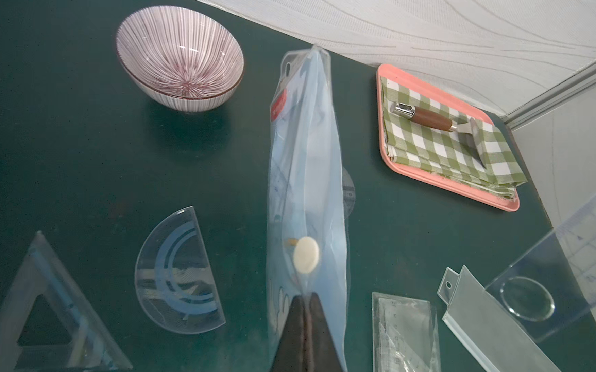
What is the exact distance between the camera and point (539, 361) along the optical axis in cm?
30.6

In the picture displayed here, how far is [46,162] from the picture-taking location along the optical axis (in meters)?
0.201

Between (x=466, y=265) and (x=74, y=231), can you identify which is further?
(x=466, y=265)

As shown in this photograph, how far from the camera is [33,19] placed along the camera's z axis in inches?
9.51

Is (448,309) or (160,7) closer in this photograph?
(160,7)

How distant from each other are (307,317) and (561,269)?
583 mm

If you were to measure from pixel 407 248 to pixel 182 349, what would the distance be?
26.8 centimetres

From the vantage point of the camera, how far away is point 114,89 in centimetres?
24.5

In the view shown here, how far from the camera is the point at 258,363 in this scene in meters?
0.201

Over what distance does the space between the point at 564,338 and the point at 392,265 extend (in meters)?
0.317

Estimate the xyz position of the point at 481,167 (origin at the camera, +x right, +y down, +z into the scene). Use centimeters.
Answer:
(34.4, -3.3, 41.8)

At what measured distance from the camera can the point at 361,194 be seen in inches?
12.13

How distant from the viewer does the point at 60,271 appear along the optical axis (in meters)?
0.180

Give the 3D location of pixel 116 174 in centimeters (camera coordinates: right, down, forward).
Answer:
(-16.9, -1.0, 21.7)

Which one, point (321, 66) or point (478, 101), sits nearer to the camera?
point (321, 66)

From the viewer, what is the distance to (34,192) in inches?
7.53

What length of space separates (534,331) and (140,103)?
590 mm
